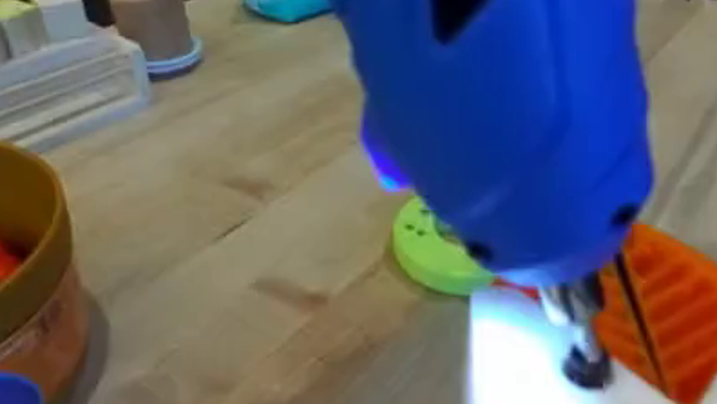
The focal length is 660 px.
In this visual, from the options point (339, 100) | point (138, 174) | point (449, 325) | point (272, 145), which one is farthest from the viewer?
point (339, 100)

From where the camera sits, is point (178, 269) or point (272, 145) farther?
point (272, 145)

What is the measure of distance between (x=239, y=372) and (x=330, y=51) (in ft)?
1.28

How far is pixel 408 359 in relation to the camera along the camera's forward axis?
0.36 metres

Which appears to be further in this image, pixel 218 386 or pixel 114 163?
pixel 114 163

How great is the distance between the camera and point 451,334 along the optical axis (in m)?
0.37

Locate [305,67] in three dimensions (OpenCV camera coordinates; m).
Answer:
(-0.048, -0.125, 0.627)

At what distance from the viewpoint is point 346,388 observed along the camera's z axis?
34.1 centimetres

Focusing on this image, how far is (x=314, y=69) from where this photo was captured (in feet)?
2.06

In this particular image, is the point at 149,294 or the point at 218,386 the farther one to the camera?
the point at 149,294

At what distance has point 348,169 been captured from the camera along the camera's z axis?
1.637 ft

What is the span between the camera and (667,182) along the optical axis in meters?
0.50

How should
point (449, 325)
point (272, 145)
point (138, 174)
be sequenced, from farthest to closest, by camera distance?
point (272, 145), point (138, 174), point (449, 325)

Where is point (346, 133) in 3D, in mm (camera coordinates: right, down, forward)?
(-9, -56, 539)

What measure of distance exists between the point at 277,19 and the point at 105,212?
332mm

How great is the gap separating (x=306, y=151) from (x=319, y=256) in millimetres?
120

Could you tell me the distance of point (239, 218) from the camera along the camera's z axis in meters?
0.45

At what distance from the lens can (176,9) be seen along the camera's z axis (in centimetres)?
59.0

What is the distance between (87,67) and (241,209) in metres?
0.18

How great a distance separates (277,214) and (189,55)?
22.7cm

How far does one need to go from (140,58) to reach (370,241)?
0.807ft

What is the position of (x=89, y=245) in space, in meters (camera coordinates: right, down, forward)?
(-0.162, 0.027, 0.426)

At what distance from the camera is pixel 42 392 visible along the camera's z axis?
0.992 ft
